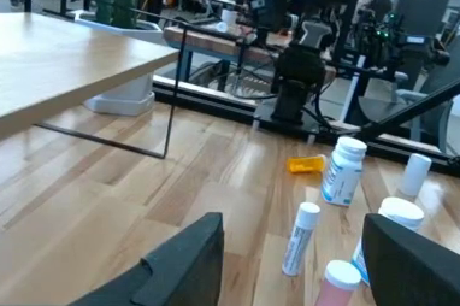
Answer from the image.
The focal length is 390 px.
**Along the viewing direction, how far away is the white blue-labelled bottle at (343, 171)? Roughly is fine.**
Around 51 cm.

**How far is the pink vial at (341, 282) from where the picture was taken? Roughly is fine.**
28 cm, roughly.

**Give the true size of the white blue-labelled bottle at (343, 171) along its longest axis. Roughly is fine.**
It's about 9 cm long.

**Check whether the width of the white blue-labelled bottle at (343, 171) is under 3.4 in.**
Yes.

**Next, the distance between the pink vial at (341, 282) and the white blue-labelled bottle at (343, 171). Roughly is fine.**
They're about 24 cm apart.

